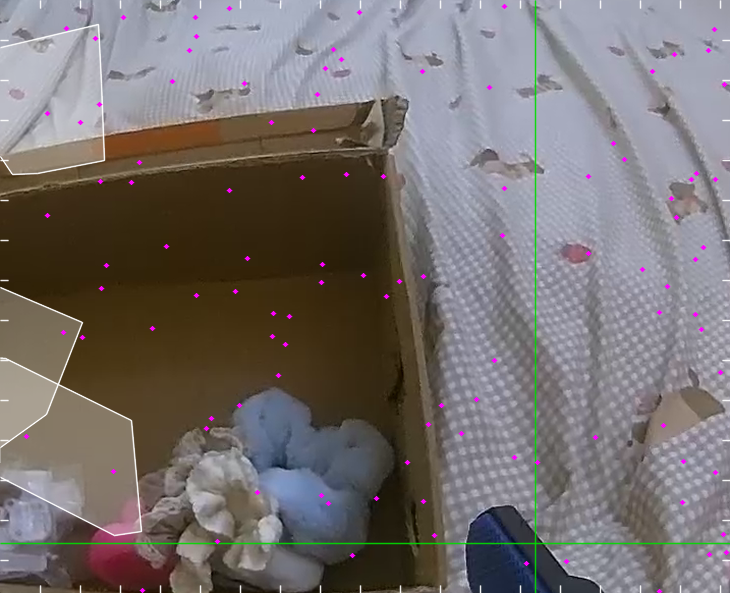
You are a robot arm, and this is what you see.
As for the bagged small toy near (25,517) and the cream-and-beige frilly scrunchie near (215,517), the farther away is the bagged small toy.
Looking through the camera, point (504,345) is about 37.2 cm away.
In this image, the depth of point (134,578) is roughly 25.2 cm.
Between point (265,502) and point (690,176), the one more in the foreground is point (265,502).
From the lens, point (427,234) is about 44.2 cm away.
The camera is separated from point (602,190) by 48.7 cm.
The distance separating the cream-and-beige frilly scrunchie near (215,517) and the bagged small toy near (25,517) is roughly 11.3 cm.
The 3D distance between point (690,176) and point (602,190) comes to 10.5 cm.
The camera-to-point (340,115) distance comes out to 44.4 cm.
